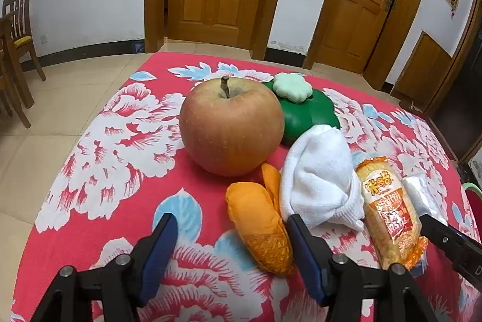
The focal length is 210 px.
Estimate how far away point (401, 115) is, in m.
0.292
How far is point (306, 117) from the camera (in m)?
0.176
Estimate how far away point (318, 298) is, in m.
0.062
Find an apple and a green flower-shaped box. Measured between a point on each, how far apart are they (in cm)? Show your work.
Apple: pixel (232, 120), depth ≈ 11.3 cm
Green flower-shaped box: pixel (318, 109), depth ≈ 18.5 cm
Offset across the image ≈ 8.5 cm
Depth offset = 18.5 − 11.3 = 7.2 cm
Straight-line distance = √(offset across the image² + depth offset²) = √(8.5² + 7.2²) = 11.1 cm
